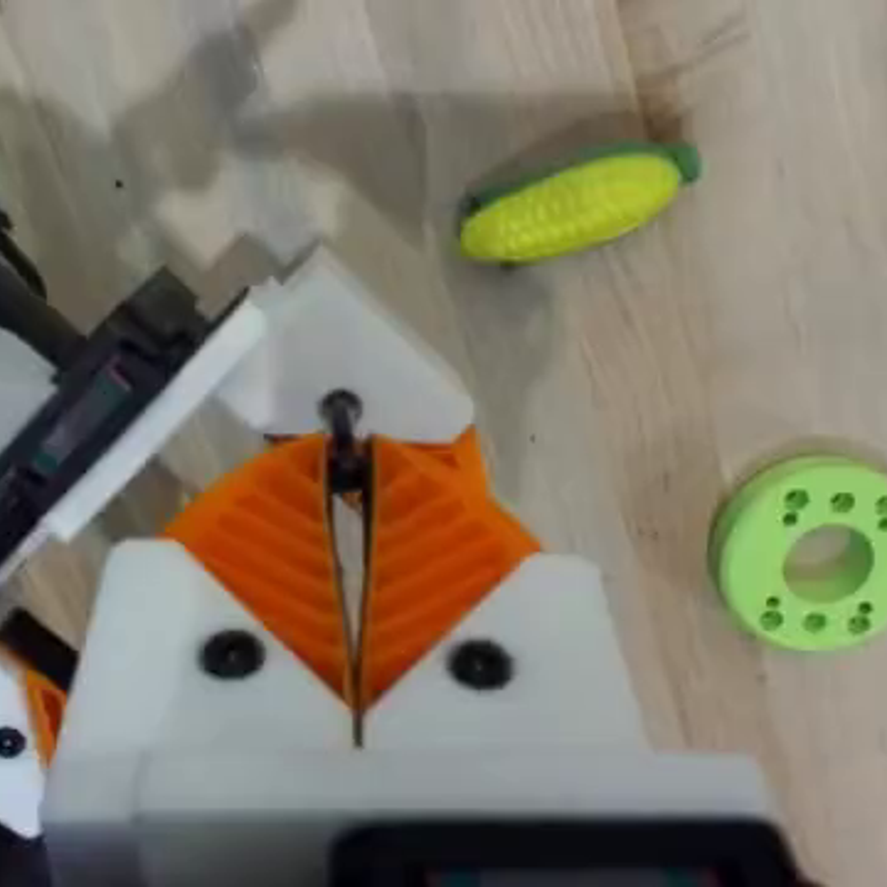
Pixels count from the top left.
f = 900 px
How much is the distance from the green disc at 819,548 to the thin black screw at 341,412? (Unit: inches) 12.0 in
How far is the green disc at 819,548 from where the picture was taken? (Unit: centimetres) 40.8 cm
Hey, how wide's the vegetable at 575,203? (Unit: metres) 0.032 m
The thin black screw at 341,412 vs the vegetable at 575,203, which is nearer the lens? The thin black screw
